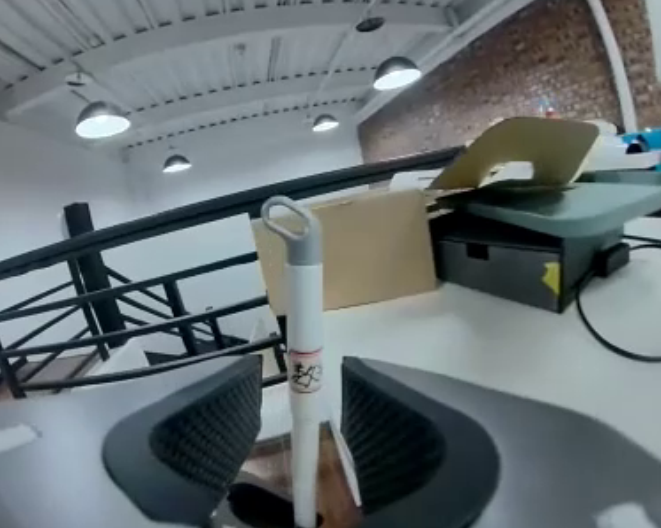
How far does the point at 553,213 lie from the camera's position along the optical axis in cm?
20.0

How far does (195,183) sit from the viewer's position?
5.279m

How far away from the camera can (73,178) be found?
284.8cm

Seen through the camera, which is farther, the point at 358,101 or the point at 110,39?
the point at 358,101

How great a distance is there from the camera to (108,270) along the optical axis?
1.909 metres

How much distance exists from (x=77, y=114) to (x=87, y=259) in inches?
118.95

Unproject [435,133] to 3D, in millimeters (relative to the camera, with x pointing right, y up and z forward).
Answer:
(1715, 2038, 3859)

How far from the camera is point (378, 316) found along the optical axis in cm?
31.4

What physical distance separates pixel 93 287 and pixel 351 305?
2.226 metres

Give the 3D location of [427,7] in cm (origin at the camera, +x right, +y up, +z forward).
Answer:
(132.7, 316.9, 240.7)

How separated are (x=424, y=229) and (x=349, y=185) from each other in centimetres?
71.7

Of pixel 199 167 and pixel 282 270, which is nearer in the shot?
pixel 282 270

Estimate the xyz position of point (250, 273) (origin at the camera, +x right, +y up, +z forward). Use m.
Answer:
(-1.782, -0.242, 5.875)

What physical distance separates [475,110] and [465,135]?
0.403 m

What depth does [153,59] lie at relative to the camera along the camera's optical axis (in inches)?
73.58

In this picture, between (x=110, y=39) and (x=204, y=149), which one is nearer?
(x=110, y=39)

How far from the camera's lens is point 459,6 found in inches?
92.87

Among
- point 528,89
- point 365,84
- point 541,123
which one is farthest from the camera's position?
point 365,84

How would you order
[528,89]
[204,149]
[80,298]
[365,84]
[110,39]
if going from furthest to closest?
1. [204,149]
2. [365,84]
3. [528,89]
4. [110,39]
5. [80,298]

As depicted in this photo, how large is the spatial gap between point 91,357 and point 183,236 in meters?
4.278

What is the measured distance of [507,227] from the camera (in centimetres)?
28.1

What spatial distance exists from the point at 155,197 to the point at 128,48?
394.1cm

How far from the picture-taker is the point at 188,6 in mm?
1619
